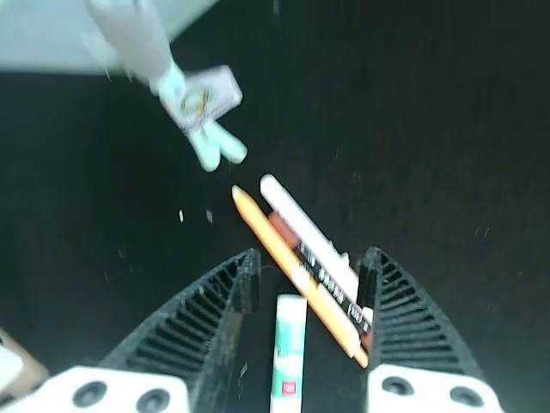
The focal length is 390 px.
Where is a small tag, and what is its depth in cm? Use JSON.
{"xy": [207, 98], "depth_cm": 30.9}
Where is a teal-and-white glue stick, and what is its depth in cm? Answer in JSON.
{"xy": [290, 348], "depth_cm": 26.8}
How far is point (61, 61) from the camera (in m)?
0.319
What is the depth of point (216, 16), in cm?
32.1
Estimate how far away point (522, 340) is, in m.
0.274
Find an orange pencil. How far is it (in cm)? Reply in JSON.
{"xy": [288, 262], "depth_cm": 28.1}
